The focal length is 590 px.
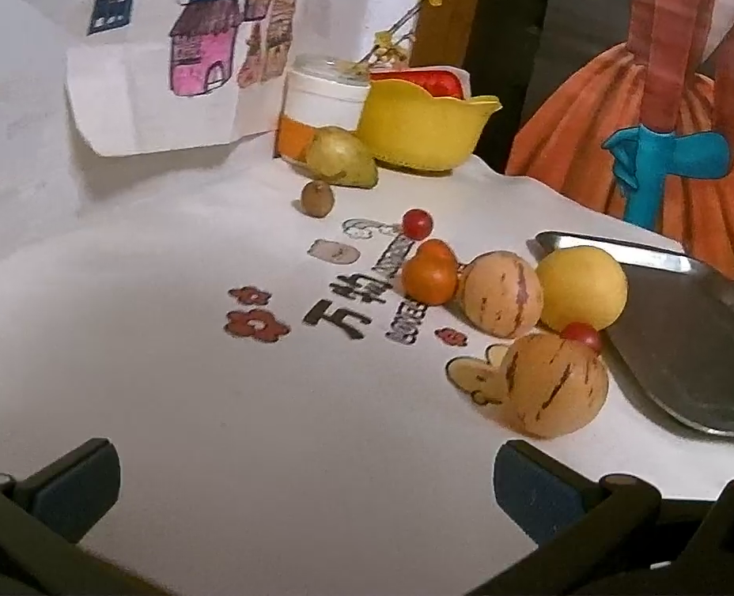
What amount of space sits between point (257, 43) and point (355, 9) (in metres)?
0.318

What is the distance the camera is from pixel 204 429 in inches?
7.84

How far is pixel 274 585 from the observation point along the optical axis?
0.148 meters

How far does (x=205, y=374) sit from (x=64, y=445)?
70 mm

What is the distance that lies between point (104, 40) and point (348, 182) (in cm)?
28.6

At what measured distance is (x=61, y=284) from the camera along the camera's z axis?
254mm

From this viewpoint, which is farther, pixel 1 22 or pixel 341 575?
pixel 1 22

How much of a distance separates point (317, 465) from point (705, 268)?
0.486 metres

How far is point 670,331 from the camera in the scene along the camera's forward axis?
1.298 feet

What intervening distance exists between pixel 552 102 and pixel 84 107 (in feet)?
2.826

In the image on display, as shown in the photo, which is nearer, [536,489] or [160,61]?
[536,489]

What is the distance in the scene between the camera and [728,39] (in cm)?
83.0

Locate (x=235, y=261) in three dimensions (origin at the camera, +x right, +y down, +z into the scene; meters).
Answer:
(-0.076, -0.021, 0.332)

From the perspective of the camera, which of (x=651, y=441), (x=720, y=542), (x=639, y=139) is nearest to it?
(x=720, y=542)

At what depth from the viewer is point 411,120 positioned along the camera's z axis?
23.78 inches

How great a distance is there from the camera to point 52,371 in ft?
0.653

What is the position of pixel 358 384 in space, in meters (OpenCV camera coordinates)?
(-0.003, 0.037, 0.251)

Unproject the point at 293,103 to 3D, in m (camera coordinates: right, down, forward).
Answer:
(-0.070, -0.192, 0.555)

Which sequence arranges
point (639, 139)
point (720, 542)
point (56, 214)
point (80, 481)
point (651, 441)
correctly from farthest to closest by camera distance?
1. point (639, 139)
2. point (56, 214)
3. point (651, 441)
4. point (80, 481)
5. point (720, 542)

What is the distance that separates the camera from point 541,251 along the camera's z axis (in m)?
0.499

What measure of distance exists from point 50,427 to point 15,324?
0.067 metres

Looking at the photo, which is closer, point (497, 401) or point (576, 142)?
point (497, 401)

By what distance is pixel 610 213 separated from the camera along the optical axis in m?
1.005
